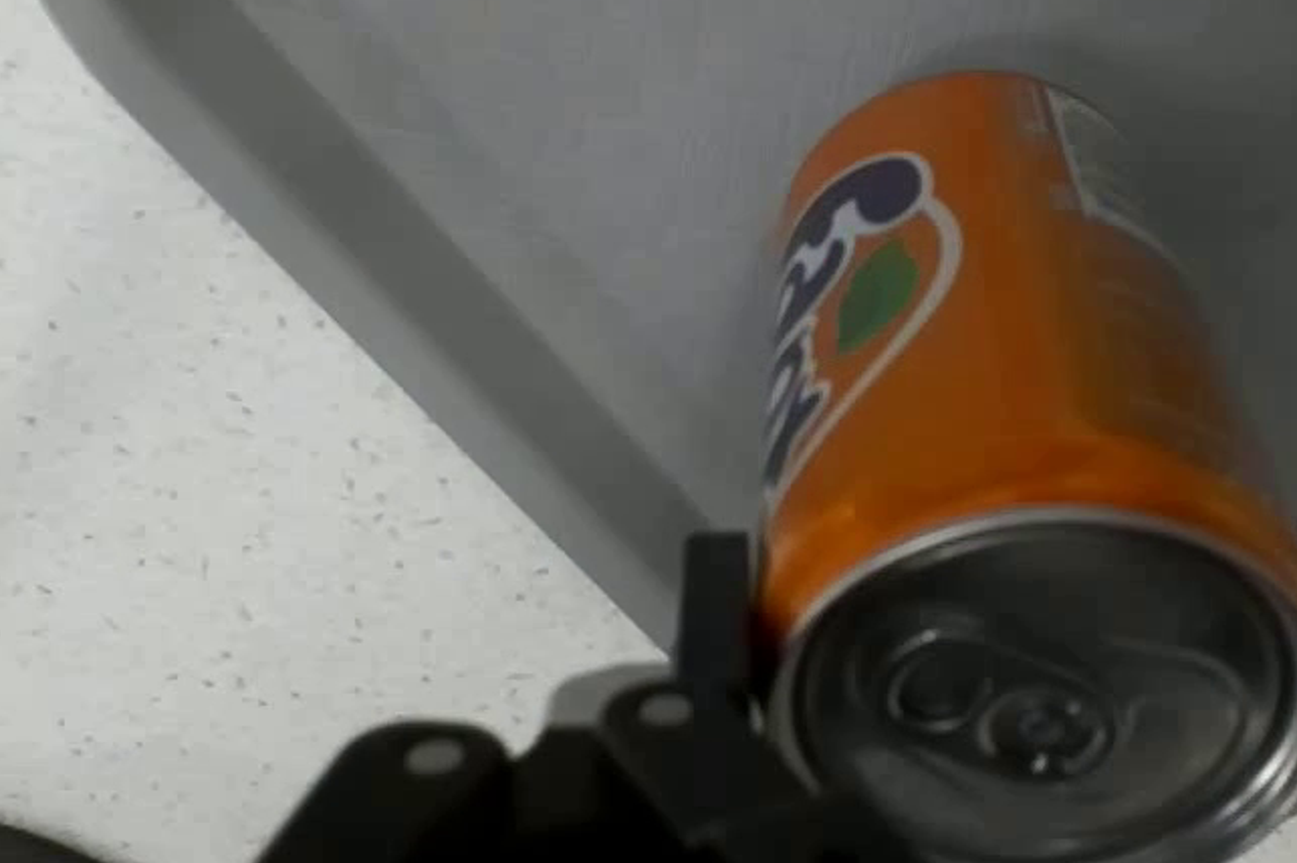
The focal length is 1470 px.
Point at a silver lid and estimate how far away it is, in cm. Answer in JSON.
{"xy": [1053, 682], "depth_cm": 14.8}
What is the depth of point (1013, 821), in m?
0.157
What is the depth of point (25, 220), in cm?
26.9
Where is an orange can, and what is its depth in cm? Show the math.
Pixel: (1035, 555)
Opposite edges: (766, 509), (1264, 472)
Size in the image = √((1264 - 766)² + (509 - 472)²) = 499 px
Physical size ≈ 5.1 cm
Distance from the camera = focal length · physical size / size in the image = 1470 · 5.1 / 499 = 15.0 cm
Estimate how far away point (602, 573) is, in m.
0.284
